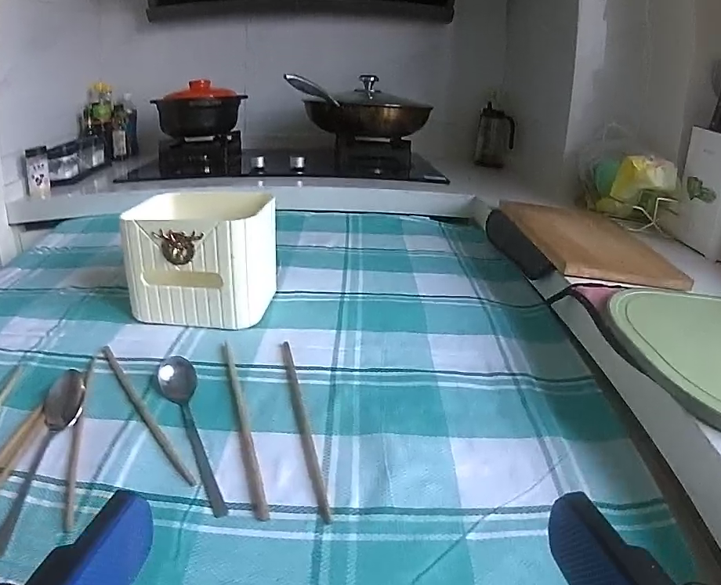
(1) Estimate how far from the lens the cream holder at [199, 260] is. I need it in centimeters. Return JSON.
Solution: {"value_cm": 48.1}
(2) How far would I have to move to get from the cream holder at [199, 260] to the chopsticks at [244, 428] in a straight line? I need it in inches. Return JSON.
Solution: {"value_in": 7.8}
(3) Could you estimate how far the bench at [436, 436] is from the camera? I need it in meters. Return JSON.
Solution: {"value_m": 0.372}
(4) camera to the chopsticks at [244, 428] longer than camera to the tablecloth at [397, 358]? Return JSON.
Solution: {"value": false}
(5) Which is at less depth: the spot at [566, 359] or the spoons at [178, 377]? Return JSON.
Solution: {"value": "spoons at [178, 377]"}
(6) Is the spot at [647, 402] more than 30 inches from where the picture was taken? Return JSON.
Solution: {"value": false}
